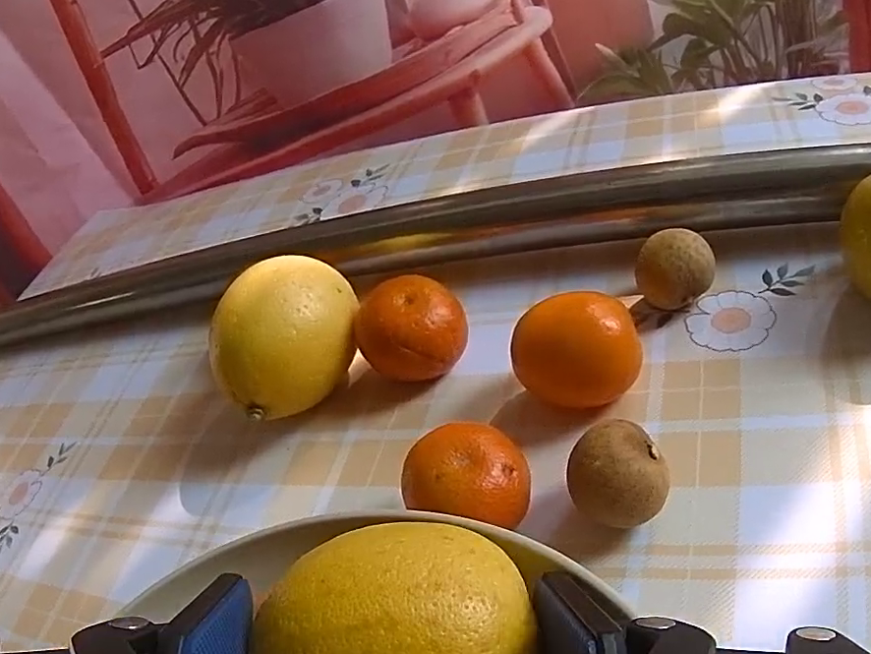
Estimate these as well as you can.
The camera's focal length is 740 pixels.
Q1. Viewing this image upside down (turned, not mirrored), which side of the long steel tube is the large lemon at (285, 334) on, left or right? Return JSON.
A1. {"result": "right"}

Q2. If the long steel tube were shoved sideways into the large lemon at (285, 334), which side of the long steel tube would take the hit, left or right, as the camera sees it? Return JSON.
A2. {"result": "left"}

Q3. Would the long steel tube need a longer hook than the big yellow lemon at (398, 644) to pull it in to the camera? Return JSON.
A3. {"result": "yes"}

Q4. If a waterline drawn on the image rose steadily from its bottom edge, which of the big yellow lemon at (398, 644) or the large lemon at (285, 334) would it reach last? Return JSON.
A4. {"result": "the large lemon"}

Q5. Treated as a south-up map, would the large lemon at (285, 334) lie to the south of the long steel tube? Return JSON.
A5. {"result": "no"}

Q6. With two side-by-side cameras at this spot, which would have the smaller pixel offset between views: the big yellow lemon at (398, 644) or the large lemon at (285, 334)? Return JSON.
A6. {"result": "the large lemon"}

